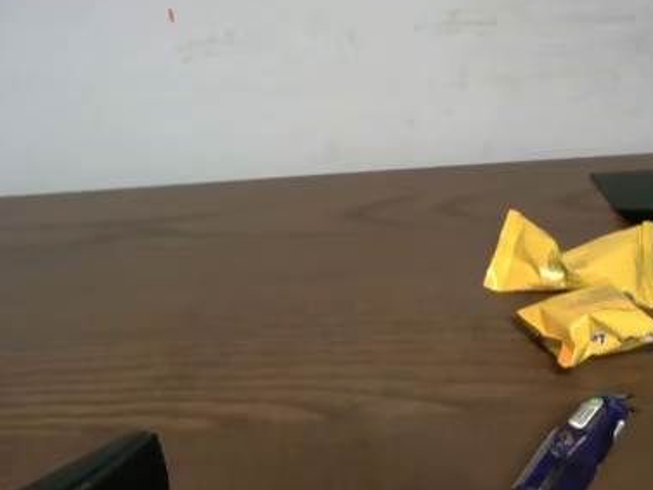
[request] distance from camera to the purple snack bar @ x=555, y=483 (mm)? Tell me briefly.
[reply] From the lens, the purple snack bar @ x=555, y=483 is about 232 millimetres away.
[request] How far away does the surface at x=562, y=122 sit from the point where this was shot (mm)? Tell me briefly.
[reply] The surface at x=562, y=122 has a depth from the camera of 578 millimetres.
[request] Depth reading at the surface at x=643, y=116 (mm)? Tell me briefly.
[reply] Seen from the camera, the surface at x=643, y=116 lies at a depth of 563 millimetres.
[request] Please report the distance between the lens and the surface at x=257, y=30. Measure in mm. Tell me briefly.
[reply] The camera sees the surface at x=257, y=30 at a depth of 578 millimetres.
